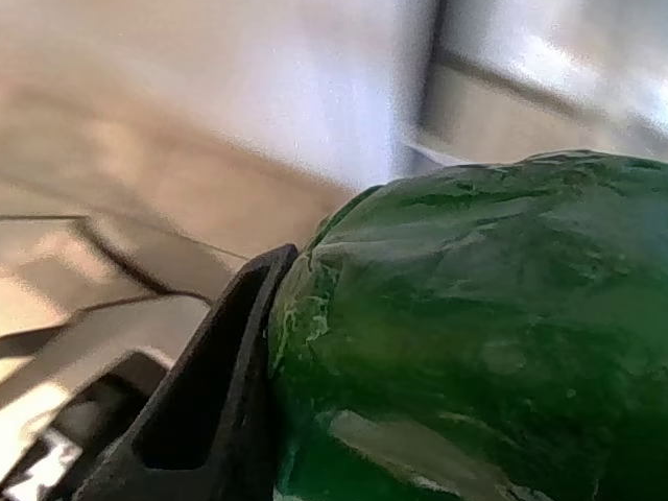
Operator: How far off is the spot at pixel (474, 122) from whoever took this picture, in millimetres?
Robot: approx. 419 millimetres
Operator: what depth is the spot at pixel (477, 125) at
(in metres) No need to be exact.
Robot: approx. 0.42 metres
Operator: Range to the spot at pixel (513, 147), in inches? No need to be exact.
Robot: approx. 16 inches
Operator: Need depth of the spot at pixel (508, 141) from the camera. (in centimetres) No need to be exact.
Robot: approx. 42 centimetres
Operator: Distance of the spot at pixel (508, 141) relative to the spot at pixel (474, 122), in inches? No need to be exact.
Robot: approx. 1 inch
